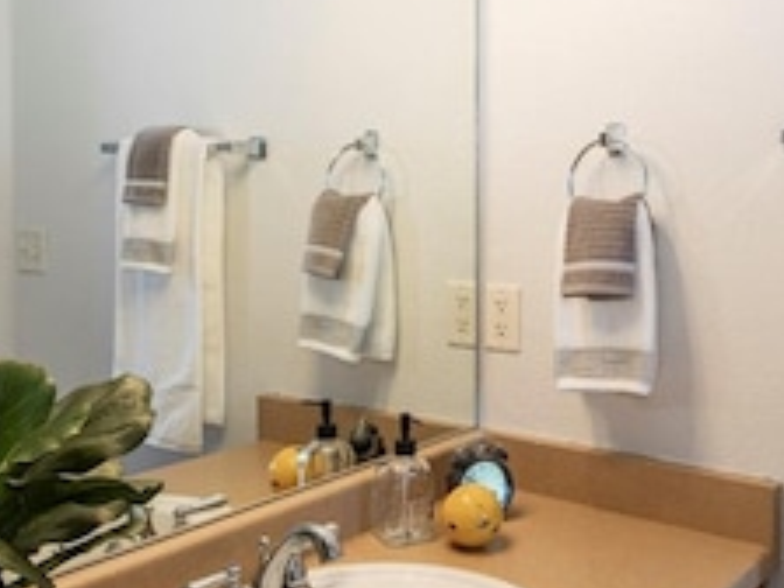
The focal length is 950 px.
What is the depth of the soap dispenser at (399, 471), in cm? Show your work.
Edges: (402, 412), (401, 546)
Actual span ≈ 21.0 cm
Apparent span = √((402 − 401)² + (546 − 412)²) = 134 px
Depth = focal length × actual span / apparent span = 950 × 21.0 / 134 = 148.9 cm
